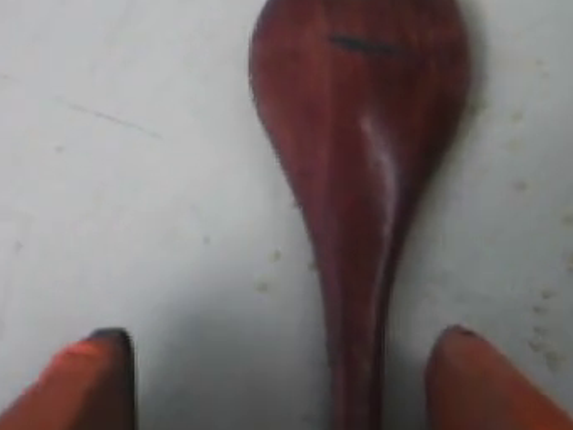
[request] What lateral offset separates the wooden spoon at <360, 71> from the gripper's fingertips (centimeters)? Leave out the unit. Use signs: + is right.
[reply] 1.1
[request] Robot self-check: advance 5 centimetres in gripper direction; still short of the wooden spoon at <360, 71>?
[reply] no
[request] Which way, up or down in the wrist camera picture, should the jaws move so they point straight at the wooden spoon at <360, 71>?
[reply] up
